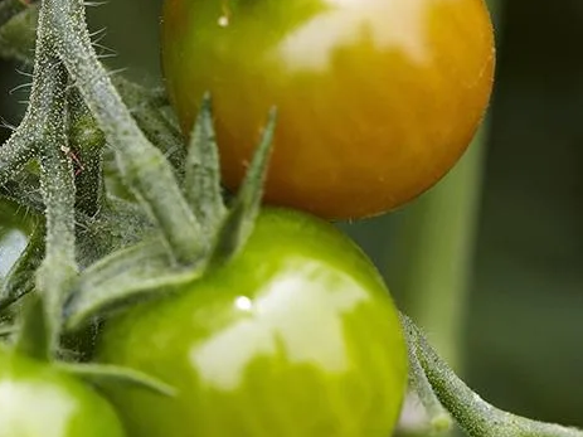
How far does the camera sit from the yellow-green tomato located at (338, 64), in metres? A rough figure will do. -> 0.21
